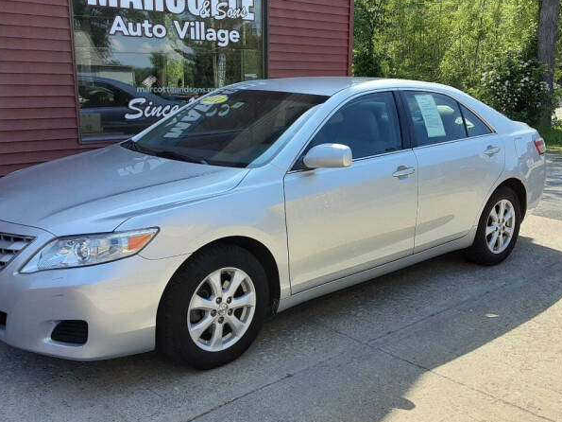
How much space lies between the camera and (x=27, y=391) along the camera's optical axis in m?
3.17

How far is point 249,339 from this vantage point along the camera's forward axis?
11.5 feet

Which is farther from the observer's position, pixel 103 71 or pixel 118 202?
pixel 103 71

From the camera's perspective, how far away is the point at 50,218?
3101mm

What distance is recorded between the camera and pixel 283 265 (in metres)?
3.58

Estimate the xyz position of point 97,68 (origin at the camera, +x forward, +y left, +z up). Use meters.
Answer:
(6.91, 2.06, 1.60)

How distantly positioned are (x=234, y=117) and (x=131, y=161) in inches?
30.3

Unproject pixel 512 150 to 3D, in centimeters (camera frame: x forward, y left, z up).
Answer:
(515, -193, 50)

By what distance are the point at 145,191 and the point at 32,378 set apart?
117cm

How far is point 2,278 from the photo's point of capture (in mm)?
3035

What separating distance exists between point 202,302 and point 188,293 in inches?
4.7

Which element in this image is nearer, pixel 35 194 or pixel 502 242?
pixel 35 194

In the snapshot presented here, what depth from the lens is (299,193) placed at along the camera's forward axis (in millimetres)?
3624

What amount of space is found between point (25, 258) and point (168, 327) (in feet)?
2.55

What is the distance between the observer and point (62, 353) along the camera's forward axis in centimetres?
300

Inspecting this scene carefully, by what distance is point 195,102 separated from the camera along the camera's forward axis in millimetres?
4727

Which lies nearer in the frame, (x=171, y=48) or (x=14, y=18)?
(x=14, y=18)

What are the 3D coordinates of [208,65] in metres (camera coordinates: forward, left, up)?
(8.05, 0.95, 1.89)

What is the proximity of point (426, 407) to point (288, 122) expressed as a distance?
190cm

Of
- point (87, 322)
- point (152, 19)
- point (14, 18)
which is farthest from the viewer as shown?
point (152, 19)

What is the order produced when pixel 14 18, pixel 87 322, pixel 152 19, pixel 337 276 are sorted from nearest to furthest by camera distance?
1. pixel 87 322
2. pixel 337 276
3. pixel 14 18
4. pixel 152 19

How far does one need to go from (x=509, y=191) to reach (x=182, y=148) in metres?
2.81

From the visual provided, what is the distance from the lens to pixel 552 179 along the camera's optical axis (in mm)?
9956
